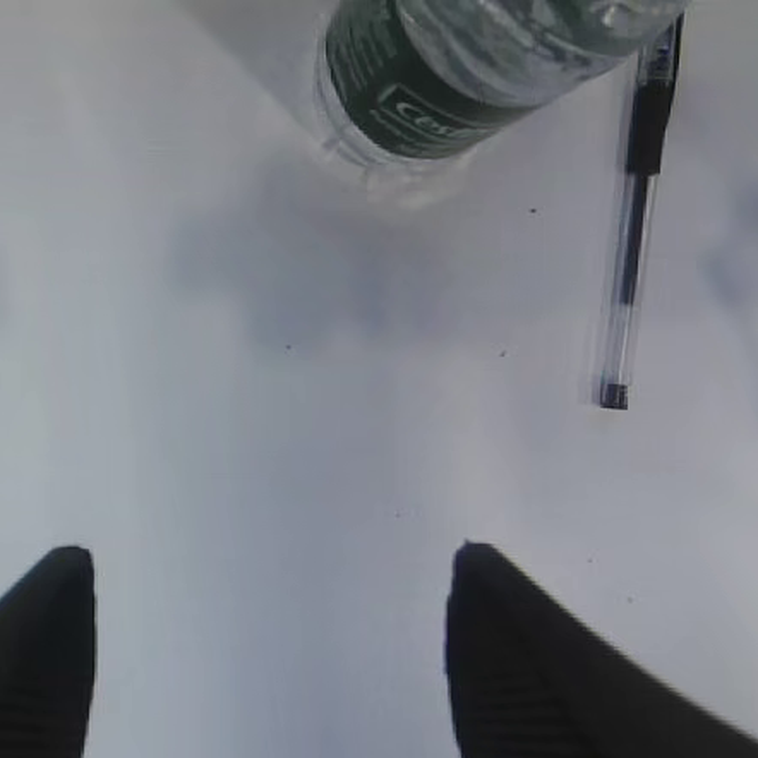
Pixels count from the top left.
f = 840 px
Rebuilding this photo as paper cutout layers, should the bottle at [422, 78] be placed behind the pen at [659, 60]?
no
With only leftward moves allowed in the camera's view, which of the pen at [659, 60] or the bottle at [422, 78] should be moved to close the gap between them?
the pen
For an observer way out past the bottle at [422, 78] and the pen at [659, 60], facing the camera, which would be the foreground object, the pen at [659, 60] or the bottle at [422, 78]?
the pen
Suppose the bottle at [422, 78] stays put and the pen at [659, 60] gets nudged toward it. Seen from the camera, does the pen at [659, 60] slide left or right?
left
